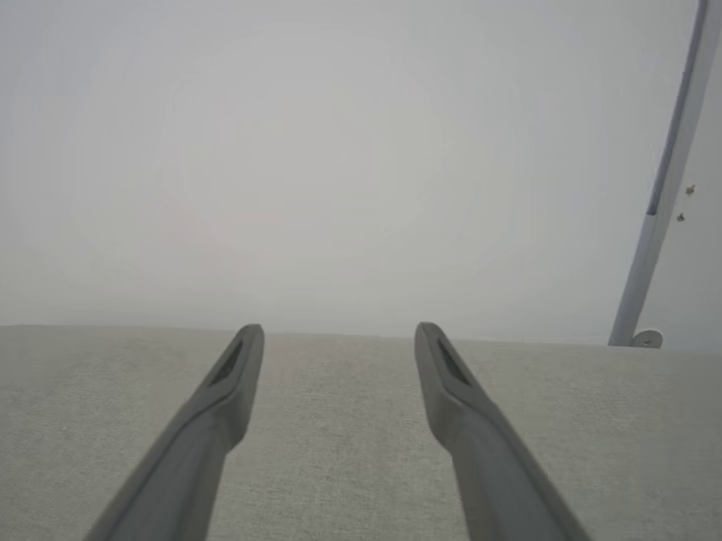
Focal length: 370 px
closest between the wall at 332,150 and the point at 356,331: wall at 332,150
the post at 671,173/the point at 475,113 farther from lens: post at 671,173
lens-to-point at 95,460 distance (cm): 28
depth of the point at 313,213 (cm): 50
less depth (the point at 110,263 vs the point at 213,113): point at 213,113
